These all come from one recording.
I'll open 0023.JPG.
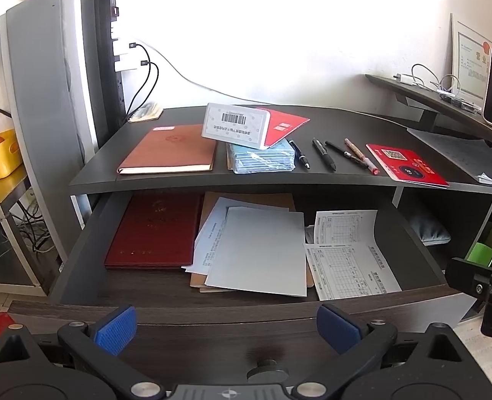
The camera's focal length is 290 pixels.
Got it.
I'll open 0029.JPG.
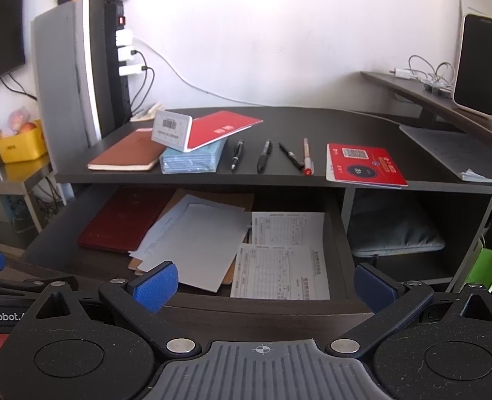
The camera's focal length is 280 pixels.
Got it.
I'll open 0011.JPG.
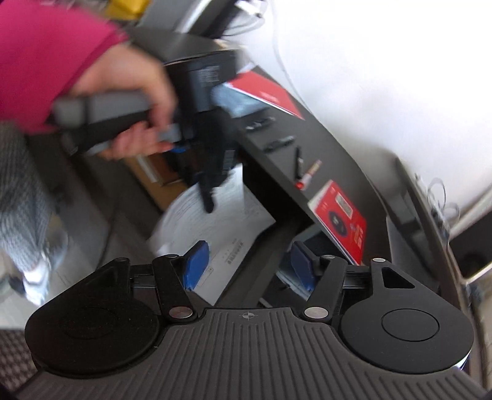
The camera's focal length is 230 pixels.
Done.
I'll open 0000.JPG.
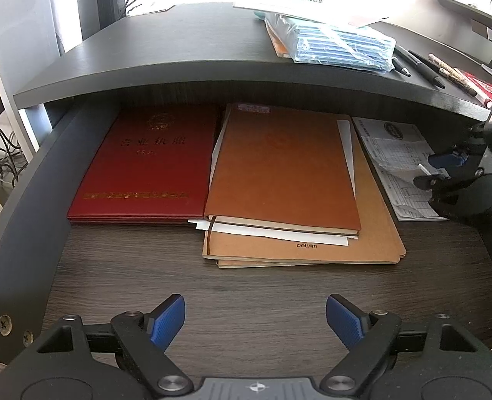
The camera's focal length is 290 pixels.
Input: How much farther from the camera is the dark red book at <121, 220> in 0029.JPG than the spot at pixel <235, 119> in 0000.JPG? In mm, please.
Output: 179 millimeters
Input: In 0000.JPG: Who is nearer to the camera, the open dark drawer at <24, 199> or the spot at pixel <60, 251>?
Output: the open dark drawer at <24, 199>
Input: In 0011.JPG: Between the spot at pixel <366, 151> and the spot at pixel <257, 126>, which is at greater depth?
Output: the spot at pixel <366, 151>
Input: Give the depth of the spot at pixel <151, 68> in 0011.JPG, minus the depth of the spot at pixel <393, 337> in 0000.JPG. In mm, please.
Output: 71 millimeters
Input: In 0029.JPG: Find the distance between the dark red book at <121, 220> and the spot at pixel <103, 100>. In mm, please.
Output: 414 millimeters
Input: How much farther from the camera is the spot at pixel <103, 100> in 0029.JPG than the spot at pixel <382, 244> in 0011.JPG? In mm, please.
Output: 267 millimeters
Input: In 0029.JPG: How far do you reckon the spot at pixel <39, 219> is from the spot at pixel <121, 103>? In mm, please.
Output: 538 millimeters
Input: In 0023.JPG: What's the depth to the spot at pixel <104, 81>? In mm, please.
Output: 641 millimeters
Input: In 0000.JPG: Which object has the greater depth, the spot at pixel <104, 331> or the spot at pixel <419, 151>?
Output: the spot at pixel <419, 151>
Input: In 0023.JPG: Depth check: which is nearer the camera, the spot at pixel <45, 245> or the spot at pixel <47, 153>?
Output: the spot at pixel <47, 153>
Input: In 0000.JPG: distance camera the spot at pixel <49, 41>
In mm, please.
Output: 400 millimeters
